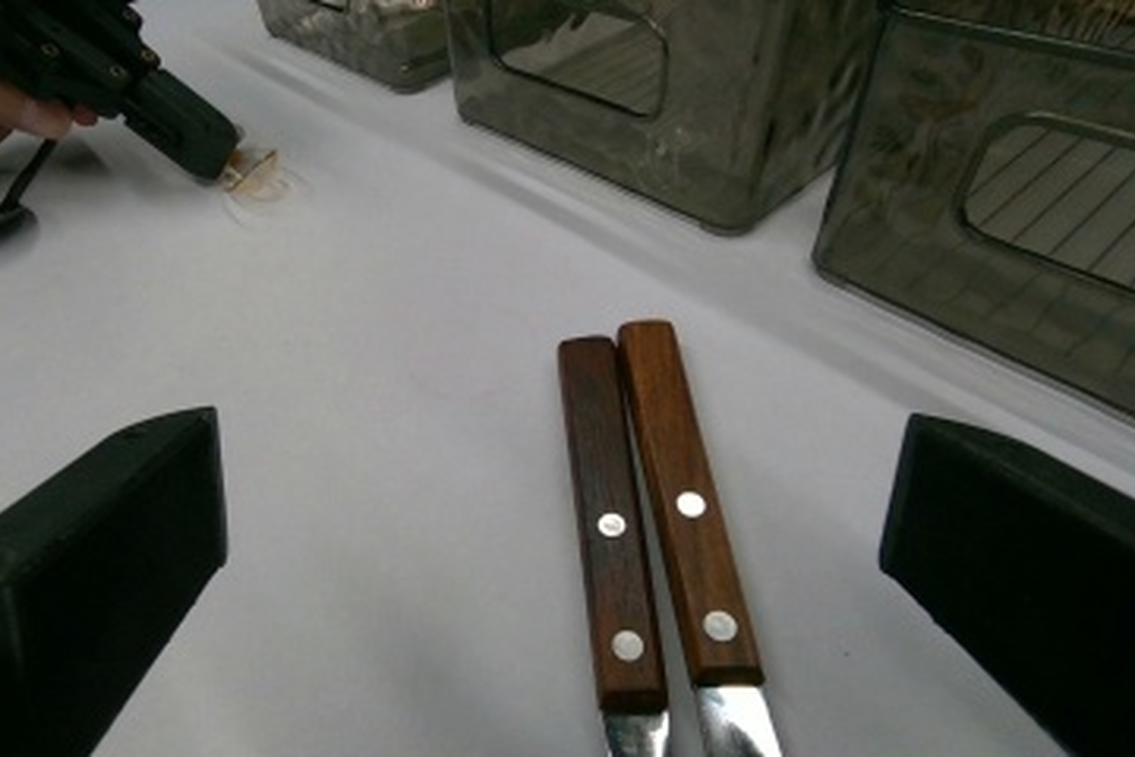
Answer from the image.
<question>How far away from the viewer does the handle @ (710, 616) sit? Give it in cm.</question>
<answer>About 13 cm.</answer>
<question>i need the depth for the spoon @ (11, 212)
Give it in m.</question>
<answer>Somewhere near 0.28 m.</answer>
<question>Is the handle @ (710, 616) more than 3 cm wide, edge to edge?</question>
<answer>No</answer>
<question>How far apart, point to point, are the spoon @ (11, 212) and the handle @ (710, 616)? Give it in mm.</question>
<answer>301 mm or so.</answer>
